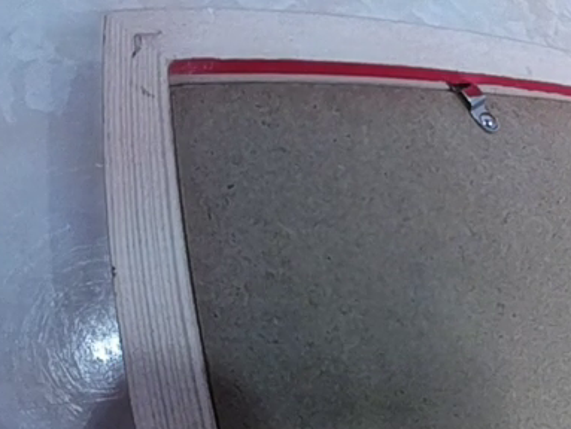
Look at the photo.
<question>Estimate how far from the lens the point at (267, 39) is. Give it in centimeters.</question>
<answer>12.4 centimetres.</answer>
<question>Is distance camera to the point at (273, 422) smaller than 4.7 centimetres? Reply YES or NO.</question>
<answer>NO.</answer>
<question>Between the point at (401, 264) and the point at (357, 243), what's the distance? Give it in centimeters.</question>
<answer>1.2 centimetres.</answer>
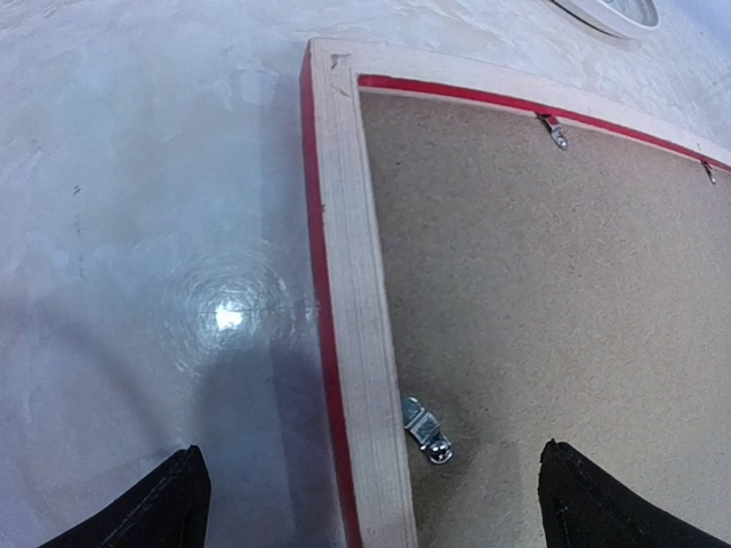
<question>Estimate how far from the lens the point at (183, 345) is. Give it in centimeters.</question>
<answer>10.4 centimetres.</answer>
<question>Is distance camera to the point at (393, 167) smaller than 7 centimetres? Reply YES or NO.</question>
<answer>NO.</answer>
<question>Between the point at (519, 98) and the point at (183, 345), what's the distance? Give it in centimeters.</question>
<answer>14.5 centimetres.</answer>
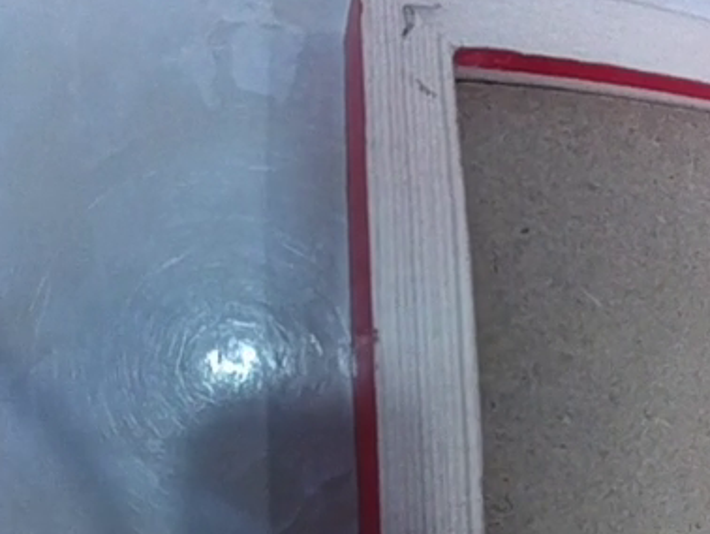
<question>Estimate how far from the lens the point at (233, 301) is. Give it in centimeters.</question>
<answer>10.9 centimetres.</answer>
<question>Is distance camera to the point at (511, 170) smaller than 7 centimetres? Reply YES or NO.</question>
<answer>NO.</answer>
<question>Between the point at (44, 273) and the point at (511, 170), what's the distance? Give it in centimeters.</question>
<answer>8.1 centimetres.</answer>
